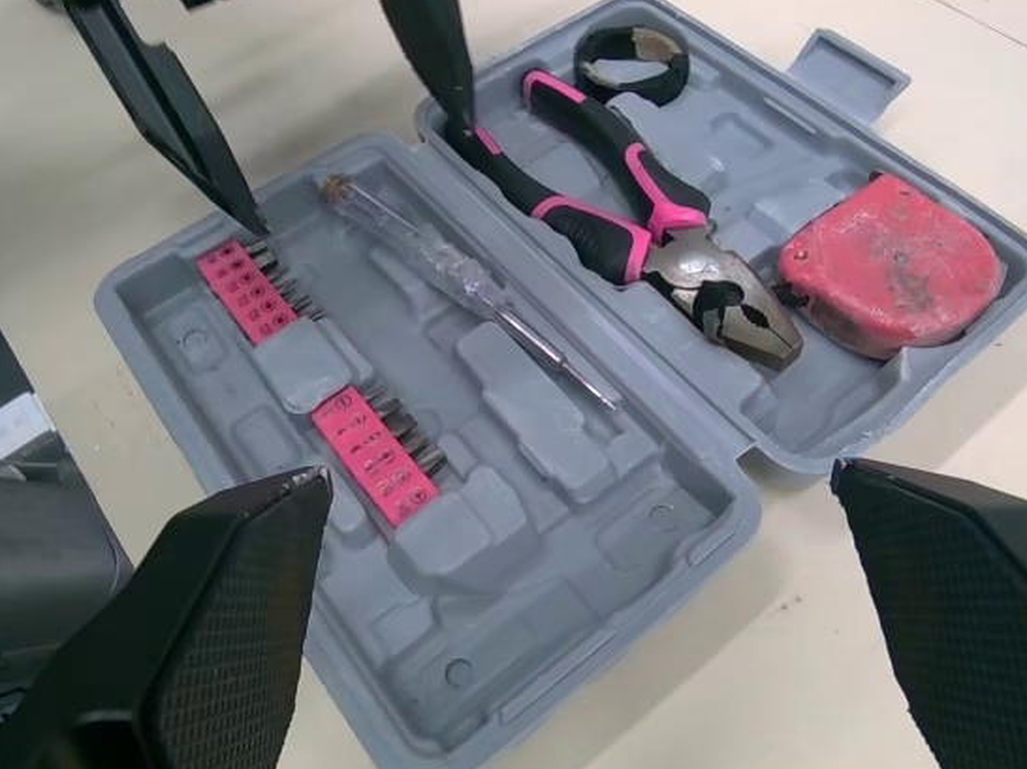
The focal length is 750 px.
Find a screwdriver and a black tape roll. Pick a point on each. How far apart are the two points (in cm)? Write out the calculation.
Screwdriver: pixel (452, 271), depth ≈ 24.8 cm
Black tape roll: pixel (631, 42), depth ≈ 30.4 cm
Difference in the image plane ≈ 12.6 cm
Depth difference = 30.4 - 24.8 = 5.6 cm
Straight-line distance = √(difference in the image plane² + depth difference²) = √(12.6² + 5.6²) = 13.8 cm
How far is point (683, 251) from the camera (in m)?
0.24
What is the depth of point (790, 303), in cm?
23.8
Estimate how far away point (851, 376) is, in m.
0.23
